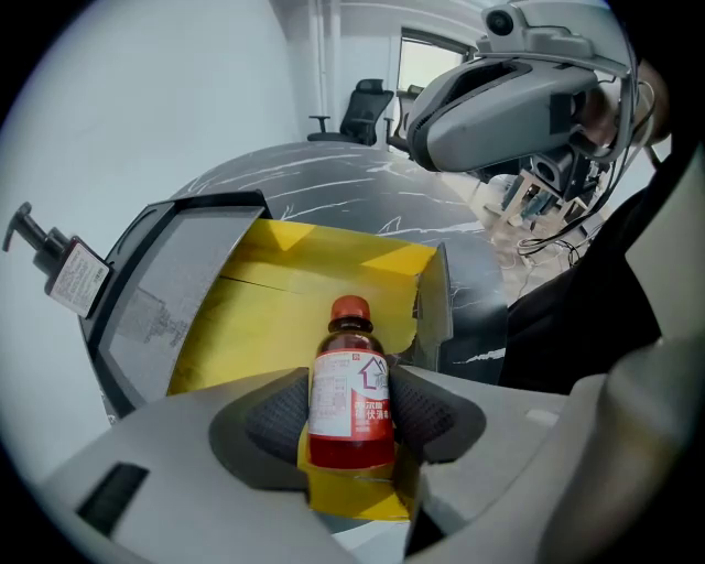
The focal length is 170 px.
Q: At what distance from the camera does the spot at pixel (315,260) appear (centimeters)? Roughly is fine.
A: 17
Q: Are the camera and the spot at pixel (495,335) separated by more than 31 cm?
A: Nope
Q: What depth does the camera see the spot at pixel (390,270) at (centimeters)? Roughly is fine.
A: 17
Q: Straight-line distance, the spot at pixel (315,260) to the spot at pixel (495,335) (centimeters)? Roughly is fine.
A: 20
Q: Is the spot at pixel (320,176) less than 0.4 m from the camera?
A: Yep
